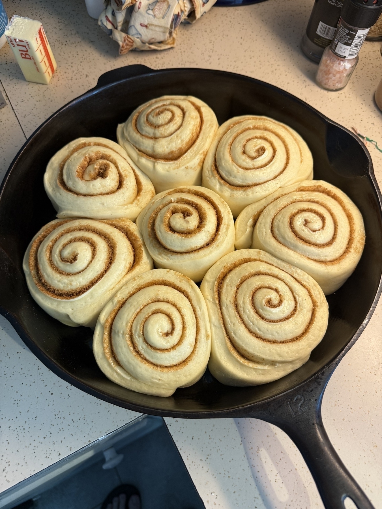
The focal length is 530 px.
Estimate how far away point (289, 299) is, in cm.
42.8
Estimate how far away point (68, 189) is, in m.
0.47
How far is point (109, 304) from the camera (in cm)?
43.9
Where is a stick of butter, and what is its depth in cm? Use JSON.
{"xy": [31, 49], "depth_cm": 54.6}
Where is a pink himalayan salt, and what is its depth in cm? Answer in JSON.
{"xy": [334, 71], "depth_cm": 57.2}
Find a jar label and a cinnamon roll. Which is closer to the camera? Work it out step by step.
Jar label: at (348, 40), depth ≈ 52.0 cm
Cinnamon roll: at (261, 317), depth ≈ 42.5 cm
Compare the depths: 42.5 < 52.0
Answer: cinnamon roll
